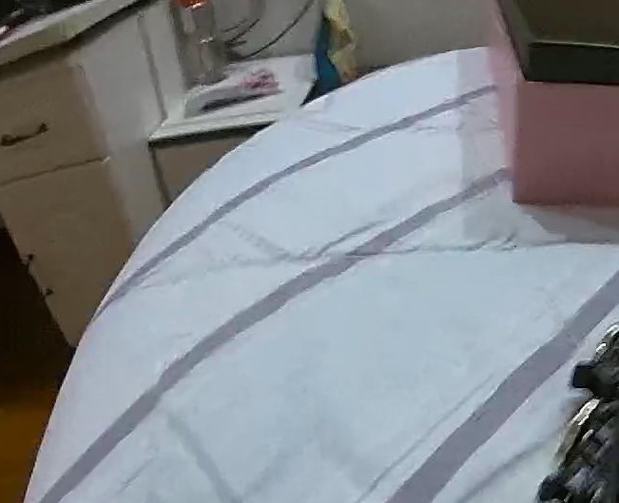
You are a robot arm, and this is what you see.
Compute the depth of the point at x=571, y=24 in camera coordinates. Answer: ~346mm.
Where along the depth axis is the point at x=396, y=418, counting from the camera? Answer: ~124mm.
The point at x=276, y=396 from the point at x=154, y=470, distance? Answer: ~34mm.
Which is closer to where the photo was taken from, the point at x=154, y=470 or the point at x=106, y=399? Answer: The point at x=154, y=470.
